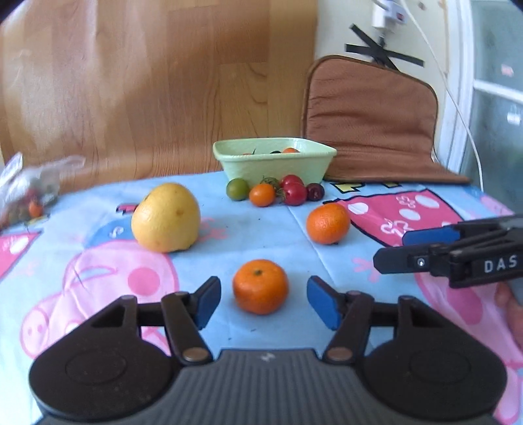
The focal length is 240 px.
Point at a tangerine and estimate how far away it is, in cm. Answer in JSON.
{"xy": [260, 283], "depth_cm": 14.6}
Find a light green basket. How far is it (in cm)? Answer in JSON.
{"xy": [309, 164], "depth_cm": 31.7}
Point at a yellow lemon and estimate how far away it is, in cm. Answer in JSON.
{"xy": [166, 220], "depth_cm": 17.9}
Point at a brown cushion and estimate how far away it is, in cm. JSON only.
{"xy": [376, 114], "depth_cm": 44.5}
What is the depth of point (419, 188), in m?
0.342
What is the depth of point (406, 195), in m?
0.321
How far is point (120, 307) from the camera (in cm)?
8.0
